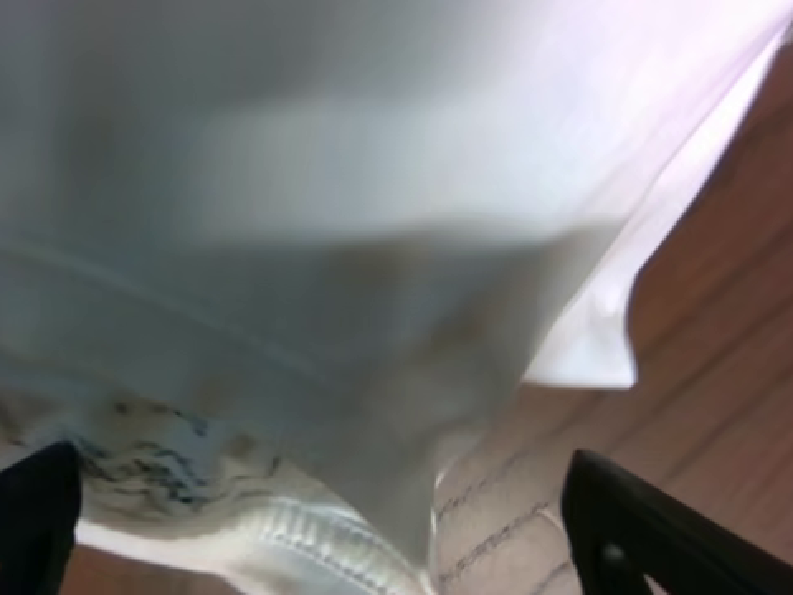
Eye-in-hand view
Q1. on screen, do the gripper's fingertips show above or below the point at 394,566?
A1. above

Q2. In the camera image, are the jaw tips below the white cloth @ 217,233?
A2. yes

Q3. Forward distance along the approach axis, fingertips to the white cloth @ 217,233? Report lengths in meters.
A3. 0.049

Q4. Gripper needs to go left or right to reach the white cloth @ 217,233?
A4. left

